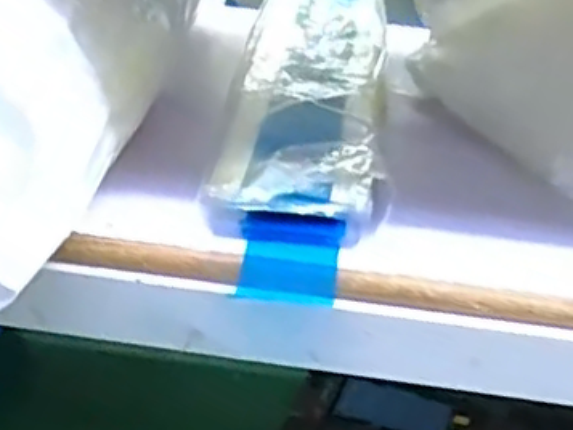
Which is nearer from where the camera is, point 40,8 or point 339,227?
point 40,8

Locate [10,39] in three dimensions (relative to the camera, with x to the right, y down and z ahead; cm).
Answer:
(-10.1, -6.3, 35.3)

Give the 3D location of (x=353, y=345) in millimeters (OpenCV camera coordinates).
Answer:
(30, 59, 413)

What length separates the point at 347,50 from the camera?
0.554m

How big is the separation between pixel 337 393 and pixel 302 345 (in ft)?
0.795

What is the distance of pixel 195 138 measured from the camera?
2.197ft

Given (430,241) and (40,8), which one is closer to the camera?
(40,8)

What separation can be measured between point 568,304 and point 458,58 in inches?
7.32

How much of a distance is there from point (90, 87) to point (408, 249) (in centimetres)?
15.3

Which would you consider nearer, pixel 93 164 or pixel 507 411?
pixel 93 164

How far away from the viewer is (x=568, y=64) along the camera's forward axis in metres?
0.460

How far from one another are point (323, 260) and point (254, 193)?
44 millimetres

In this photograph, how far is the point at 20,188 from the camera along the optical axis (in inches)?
14.37

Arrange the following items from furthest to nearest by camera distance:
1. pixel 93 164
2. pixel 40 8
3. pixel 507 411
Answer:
pixel 507 411, pixel 93 164, pixel 40 8

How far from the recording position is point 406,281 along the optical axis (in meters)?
0.400

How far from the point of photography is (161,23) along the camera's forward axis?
0.474 m

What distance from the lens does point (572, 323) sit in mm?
393

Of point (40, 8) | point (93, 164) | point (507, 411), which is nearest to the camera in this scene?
point (40, 8)

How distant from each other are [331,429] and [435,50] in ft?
0.853

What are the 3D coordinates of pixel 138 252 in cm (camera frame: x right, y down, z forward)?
(-6.4, 1.7, 40.6)

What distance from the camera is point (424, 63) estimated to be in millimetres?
537

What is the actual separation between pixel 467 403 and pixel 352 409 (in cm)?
8.2

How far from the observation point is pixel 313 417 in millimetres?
630
